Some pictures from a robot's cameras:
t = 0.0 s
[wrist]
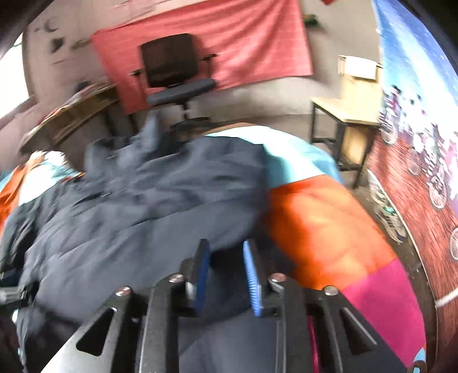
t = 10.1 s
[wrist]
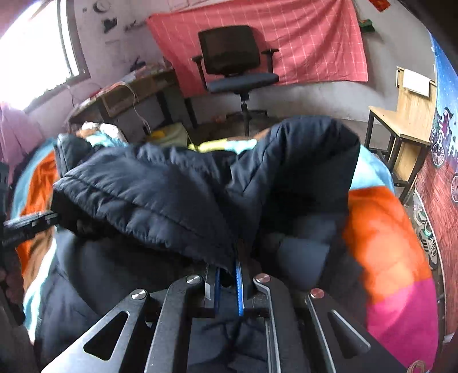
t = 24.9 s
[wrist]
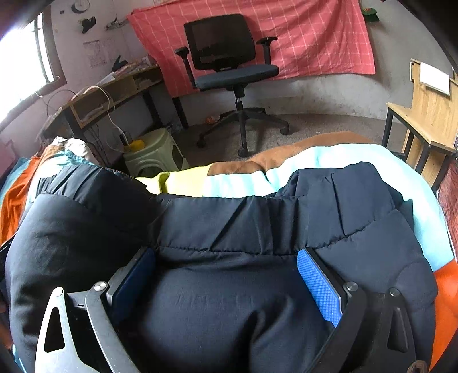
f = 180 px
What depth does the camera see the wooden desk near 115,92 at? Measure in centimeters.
Approximately 69.3 centimetres.
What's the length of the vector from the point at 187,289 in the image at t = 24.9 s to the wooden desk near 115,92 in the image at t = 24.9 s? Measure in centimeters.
Approximately 106.0 centimetres.
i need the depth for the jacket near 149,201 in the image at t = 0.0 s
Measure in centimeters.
Approximately 20.8 centimetres.
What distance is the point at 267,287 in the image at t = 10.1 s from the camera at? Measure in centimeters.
Approximately 7.3 centimetres.
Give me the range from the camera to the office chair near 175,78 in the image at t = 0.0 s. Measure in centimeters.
Approximately 111.9 centimetres.
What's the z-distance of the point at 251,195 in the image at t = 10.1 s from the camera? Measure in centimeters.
Approximately 14.2 centimetres.
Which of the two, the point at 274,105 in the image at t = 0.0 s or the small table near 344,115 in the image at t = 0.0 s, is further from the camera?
The point at 274,105 in the image at t = 0.0 s.
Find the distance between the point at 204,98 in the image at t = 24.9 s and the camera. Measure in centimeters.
Approximately 135.4 centimetres.
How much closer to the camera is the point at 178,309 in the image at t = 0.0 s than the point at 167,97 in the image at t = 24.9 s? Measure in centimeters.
131.7 centimetres.
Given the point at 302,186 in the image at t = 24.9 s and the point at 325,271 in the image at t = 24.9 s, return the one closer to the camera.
The point at 325,271 in the image at t = 24.9 s.
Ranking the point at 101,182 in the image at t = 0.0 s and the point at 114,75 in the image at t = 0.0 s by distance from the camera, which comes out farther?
The point at 114,75 in the image at t = 0.0 s.
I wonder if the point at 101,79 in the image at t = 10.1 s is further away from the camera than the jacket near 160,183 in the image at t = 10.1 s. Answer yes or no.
Yes.
